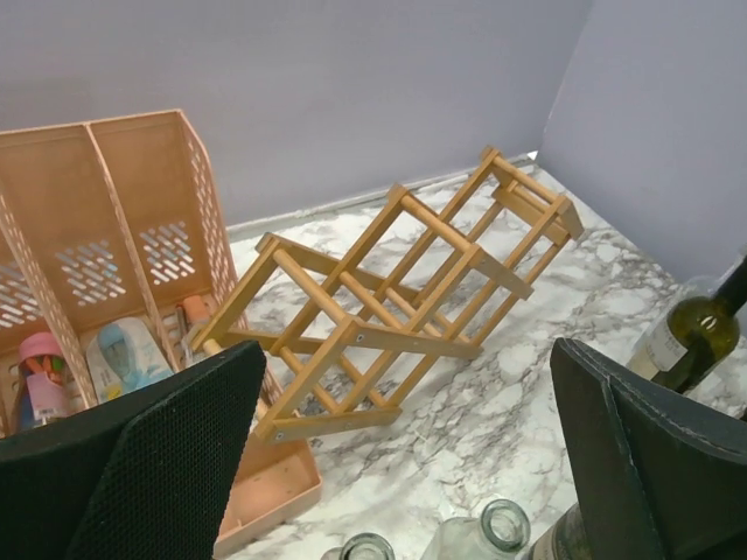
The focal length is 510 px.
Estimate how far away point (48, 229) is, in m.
0.488
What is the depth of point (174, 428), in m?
0.097
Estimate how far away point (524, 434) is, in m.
0.625
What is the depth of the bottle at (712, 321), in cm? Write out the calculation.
True span: about 6.5 cm
Endpoints: (688, 297), (735, 344)
Span in pixels = sqrt((735 - 688)^2 + (344 - 297)^2) = 66 px
Depth = focal length * true span / span in pixels = 510 * 6.5 / 66 = 50.2 cm
